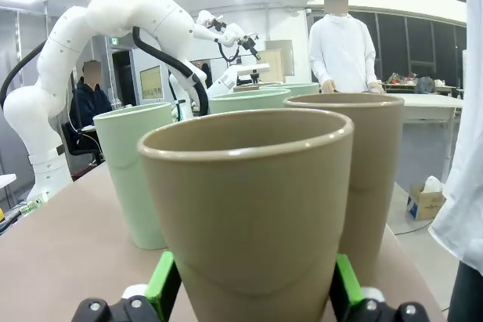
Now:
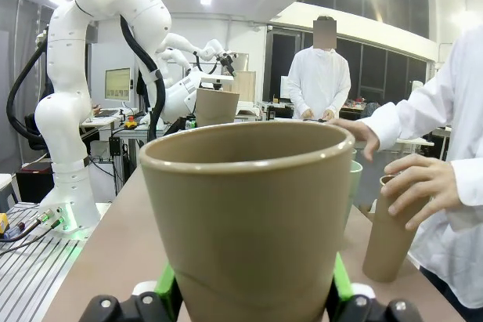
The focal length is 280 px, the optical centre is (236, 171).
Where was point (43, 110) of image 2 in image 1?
[10, 103]
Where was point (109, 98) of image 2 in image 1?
[146, 98]
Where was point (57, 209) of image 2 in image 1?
[36, 200]
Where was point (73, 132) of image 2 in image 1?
[44, 123]
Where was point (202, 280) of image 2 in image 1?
on the gripper
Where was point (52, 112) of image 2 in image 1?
[19, 104]
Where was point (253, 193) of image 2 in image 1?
moved
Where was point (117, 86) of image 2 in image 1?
[151, 85]
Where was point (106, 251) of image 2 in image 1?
[25, 230]
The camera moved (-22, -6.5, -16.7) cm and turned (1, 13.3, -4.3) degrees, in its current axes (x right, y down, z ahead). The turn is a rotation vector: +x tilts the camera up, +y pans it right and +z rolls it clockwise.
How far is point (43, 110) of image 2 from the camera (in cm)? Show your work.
Same point in image 1: (10, 103)
Lens distortion: too large to triangulate
Depth by eye: about 57.7 cm
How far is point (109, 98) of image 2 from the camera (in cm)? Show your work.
Same point in image 1: (146, 98)
Lens distortion: too large to triangulate
Depth by eye: about 320.8 cm
